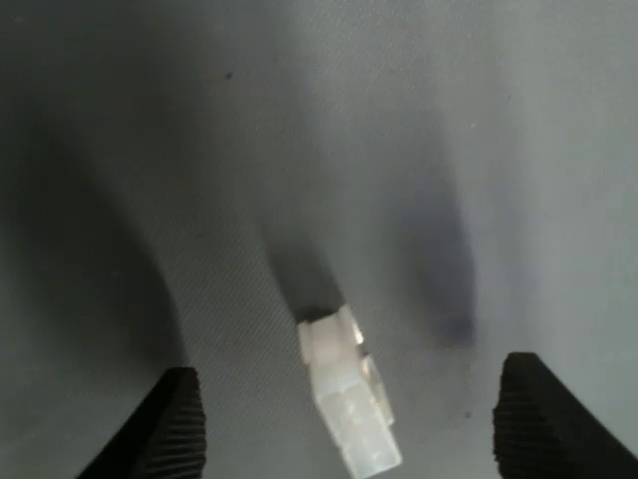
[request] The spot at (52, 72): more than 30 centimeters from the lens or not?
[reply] no
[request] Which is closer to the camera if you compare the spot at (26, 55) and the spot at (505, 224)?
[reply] the spot at (26, 55)
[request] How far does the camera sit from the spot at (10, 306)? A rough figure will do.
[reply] 12 centimeters
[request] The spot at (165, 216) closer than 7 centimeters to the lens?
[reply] no
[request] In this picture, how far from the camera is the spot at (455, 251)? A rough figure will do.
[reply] 12 centimeters
